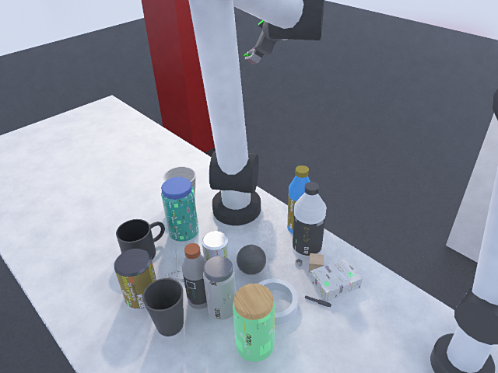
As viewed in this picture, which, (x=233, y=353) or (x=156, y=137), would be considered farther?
(x=156, y=137)

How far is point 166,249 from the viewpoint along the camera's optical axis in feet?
3.374

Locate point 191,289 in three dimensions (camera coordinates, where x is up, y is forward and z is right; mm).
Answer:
(-206, 854, -114)

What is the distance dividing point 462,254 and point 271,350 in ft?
5.590

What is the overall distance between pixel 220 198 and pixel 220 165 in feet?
0.471

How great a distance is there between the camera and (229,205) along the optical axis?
3.547 ft

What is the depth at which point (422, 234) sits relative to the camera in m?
2.278

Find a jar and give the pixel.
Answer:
[219,287]

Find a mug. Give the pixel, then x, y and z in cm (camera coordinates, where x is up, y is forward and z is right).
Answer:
(138, 232), at (-11.1, 102.5, -26.5)

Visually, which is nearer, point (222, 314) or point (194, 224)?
point (222, 314)

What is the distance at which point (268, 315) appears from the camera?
2.382 ft

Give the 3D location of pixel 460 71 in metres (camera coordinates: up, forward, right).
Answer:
(1.052, 3.902, 1.924)

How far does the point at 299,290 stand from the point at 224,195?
0.304m

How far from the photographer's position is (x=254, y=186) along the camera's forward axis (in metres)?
1.042

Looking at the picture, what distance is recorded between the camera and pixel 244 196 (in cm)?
107.0

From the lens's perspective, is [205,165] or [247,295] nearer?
[247,295]

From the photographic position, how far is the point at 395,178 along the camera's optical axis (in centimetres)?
266.8

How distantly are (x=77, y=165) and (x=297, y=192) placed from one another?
2.399 feet

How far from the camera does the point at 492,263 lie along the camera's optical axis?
0.597 metres
